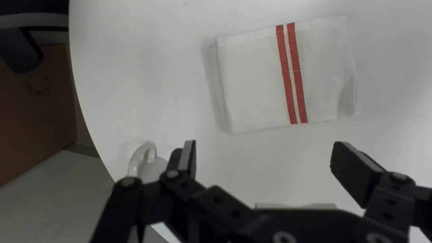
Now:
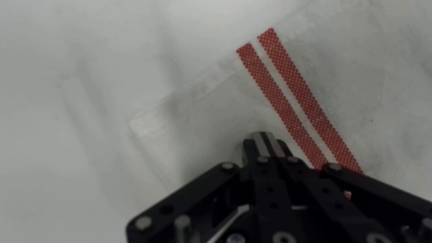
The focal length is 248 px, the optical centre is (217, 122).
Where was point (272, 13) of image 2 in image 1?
[299, 19]
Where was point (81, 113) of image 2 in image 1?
[185, 29]
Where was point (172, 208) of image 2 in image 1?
on the gripper
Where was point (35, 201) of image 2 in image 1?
[132, 67]
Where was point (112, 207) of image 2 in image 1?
[176, 86]
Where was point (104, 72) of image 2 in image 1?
[208, 13]
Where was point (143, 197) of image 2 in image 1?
[196, 86]
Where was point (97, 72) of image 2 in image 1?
[205, 11]
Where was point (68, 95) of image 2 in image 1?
[183, 17]
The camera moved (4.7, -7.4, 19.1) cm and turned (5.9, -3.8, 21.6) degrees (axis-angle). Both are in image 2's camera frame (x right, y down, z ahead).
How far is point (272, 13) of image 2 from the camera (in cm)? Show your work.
In image 1: (299, 19)
Lens distortion: small
Without the rotation = (299, 19) rotated by (-5.9, 3.8, -21.6) degrees = (275, 21)
Shift in y = 21 − 13 = 8 px, too small to triangulate
Depth ≈ 15.9 cm
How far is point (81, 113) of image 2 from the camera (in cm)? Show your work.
In image 1: (185, 29)
Lens distortion: small
Without the rotation = (185, 29) rotated by (-5.9, 3.8, -21.6) degrees = (176, 72)
Shift in x = 176 − 81 = 95 px
Pixels from centre = 176 − 217 = -41 px
Depth = (focal length × move right − pixels from centre × move ahead) / shift = (248 × 4.7 − (-41) × 19.1) / 95 = (1165.6 − (-783.1)) / 95 = 1948.7 / 95 = 20.5 cm
